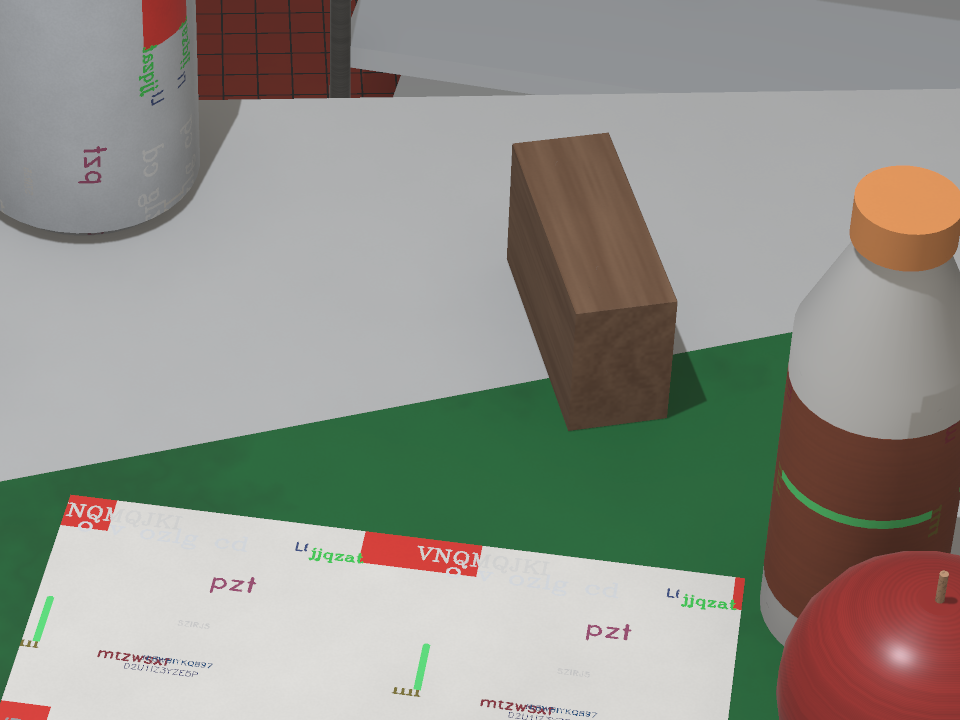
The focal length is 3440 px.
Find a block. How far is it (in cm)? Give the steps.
Pixel: (590, 281)
Edge pixels: (542, 140), (642, 420)
Size in pixels = sqrt((642 - 542)^2 + (420 - 140)^2) = 297 px
Physical size: about 10.0 cm
Distance = focal length * physical size / size in pixels = 3440 * 10.0 / 297 = 115.8 cm
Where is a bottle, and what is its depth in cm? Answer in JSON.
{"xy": [870, 397], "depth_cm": 95.0}
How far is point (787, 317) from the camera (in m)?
1.142
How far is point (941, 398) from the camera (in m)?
0.953
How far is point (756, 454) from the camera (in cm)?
109.1
